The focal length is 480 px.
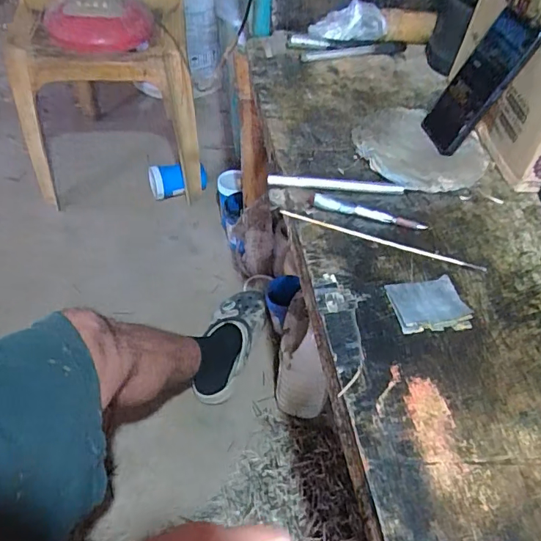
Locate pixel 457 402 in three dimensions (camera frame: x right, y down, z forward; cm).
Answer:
(15.9, 11.2, 39.8)

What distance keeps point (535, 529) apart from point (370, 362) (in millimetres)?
170

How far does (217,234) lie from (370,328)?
85.5 centimetres

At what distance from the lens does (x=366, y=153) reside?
1.989 feet

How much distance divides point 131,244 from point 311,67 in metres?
0.716

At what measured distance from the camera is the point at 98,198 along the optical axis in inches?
52.26

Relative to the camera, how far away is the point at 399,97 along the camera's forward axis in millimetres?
709

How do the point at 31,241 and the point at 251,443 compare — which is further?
the point at 31,241

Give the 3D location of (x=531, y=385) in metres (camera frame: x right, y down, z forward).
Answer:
(0.230, 0.102, 0.413)

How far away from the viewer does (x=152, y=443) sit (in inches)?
35.20

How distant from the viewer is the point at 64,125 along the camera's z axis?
1659mm

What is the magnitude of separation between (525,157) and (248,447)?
2.163ft

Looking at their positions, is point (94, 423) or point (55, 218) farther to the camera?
point (55, 218)

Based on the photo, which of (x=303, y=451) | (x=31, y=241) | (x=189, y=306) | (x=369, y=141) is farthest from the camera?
(x=31, y=241)

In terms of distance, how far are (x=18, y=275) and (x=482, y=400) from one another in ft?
3.610

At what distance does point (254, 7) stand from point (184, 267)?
1.980ft

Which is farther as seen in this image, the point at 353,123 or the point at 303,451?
the point at 303,451

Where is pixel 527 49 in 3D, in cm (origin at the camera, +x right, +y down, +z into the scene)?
(27.5, -23.6, 51.9)

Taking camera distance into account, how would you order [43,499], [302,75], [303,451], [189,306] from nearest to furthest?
1. [43,499]
2. [302,75]
3. [303,451]
4. [189,306]

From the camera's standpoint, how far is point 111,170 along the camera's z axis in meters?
1.398

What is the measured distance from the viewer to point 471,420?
388 mm

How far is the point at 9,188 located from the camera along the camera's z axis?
132.5cm

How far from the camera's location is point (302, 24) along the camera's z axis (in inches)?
32.11
